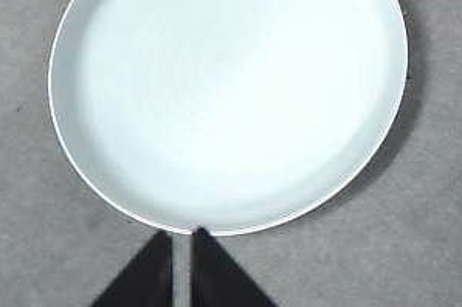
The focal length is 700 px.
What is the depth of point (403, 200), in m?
0.325
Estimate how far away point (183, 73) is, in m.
0.373
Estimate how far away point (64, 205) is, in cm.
36.6
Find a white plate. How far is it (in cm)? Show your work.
Position in the image: (230, 62)
Edge pixels: (50, 68), (405, 68)
Apparent span = 405 − 50 = 355 px
True span ≈ 18.3 cm
Distance from the camera = focal length × true span / apparent span = 700 × 18.3 / 355 = 36.1 cm
